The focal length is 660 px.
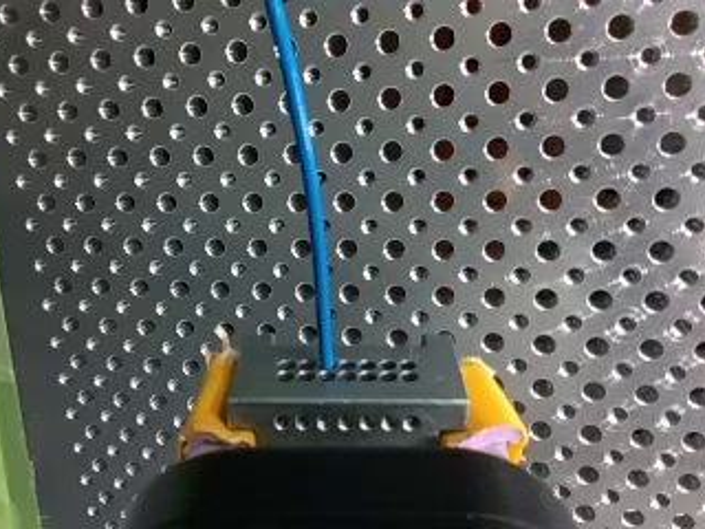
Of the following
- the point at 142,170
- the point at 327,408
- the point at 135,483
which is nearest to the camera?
the point at 327,408

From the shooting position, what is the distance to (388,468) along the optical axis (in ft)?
0.271

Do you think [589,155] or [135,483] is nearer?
[589,155]

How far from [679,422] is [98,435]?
27.5 cm

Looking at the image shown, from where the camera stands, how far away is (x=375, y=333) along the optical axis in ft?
0.948

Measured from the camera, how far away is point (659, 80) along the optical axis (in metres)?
0.236

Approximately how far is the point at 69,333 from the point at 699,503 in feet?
0.973

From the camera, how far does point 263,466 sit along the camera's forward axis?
0.271ft

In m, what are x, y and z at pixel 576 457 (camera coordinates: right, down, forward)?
(0.096, 0.083, 0.287)

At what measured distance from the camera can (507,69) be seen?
245 mm

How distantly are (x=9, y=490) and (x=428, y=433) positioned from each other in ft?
1.125

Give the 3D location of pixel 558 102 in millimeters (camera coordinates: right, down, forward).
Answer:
(75, -59, 245)

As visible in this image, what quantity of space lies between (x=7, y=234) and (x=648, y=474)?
30.9 cm

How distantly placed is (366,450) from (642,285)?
20.6 centimetres

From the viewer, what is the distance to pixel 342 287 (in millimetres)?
286

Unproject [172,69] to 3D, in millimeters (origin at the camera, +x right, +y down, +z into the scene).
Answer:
(-73, -79, 271)

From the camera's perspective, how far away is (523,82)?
24.5 centimetres

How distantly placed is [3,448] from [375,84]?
281 millimetres

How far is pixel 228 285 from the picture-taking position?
0.975 ft

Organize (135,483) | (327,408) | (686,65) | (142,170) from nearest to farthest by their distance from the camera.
(327,408) → (686,65) → (142,170) → (135,483)

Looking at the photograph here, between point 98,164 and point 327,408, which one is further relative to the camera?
point 98,164

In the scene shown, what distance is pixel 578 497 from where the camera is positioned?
29.3 cm
